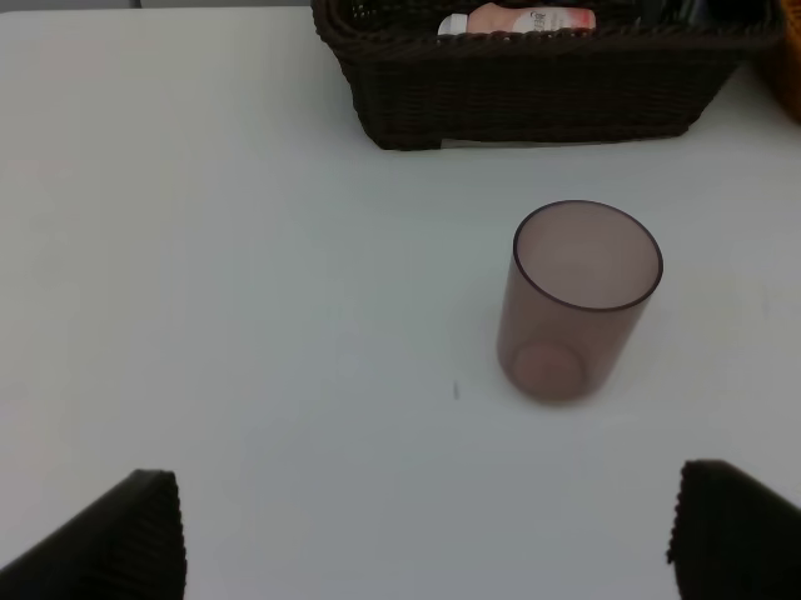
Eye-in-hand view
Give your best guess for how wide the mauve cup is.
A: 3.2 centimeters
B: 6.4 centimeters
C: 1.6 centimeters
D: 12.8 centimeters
B: 6.4 centimeters
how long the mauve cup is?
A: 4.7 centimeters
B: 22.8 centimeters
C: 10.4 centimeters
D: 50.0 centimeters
C: 10.4 centimeters
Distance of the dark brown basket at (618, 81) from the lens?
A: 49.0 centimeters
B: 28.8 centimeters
A: 49.0 centimeters
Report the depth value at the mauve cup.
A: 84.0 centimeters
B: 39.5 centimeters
B: 39.5 centimeters
